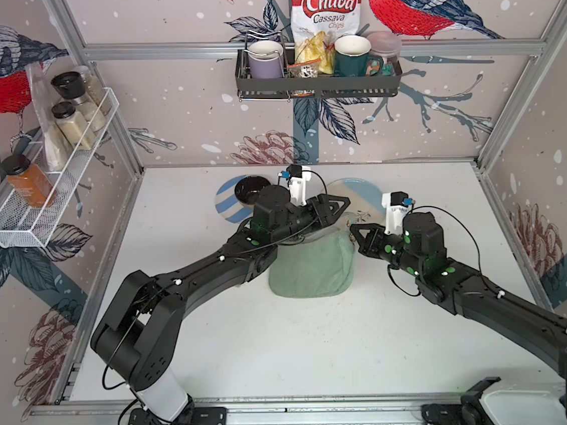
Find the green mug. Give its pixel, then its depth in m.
(353, 55), 0.813 m
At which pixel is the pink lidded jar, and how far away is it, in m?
(386, 45), 0.860 m
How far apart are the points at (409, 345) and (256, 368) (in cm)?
36.1
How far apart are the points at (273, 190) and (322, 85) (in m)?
0.354
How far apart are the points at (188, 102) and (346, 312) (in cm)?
75.4
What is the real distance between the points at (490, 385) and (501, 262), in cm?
45.7
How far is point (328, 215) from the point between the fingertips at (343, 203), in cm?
8.7
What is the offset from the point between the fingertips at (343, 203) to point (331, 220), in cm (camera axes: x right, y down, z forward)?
-3.6, 3.1, -7.4
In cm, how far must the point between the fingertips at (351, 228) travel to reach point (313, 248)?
10.8
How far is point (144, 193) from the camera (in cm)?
117.8
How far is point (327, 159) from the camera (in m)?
1.273
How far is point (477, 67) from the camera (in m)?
1.033
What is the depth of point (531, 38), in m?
0.949
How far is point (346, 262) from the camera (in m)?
0.794
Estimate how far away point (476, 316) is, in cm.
57.2
